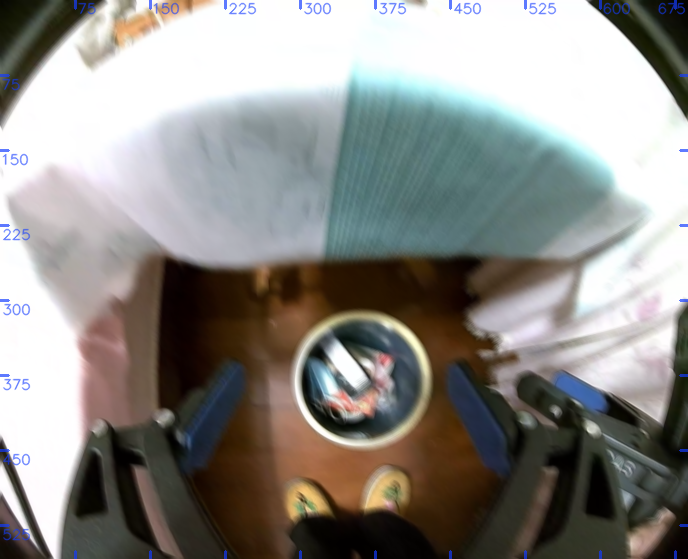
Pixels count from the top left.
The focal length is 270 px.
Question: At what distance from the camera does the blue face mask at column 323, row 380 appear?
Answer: about 50.3 centimeters

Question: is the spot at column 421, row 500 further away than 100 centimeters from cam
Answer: no

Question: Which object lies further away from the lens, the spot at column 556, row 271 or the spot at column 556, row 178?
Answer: the spot at column 556, row 271

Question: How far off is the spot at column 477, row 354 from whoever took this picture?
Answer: about 70.6 centimeters

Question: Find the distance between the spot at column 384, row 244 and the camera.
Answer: about 18.7 centimeters

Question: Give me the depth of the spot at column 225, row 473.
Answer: about 52.7 centimeters

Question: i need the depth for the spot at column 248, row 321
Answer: about 68.6 centimeters

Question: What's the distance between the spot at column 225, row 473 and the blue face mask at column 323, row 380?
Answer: about 40.6 centimeters

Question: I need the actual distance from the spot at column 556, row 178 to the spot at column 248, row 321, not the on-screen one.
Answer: about 70.8 centimeters

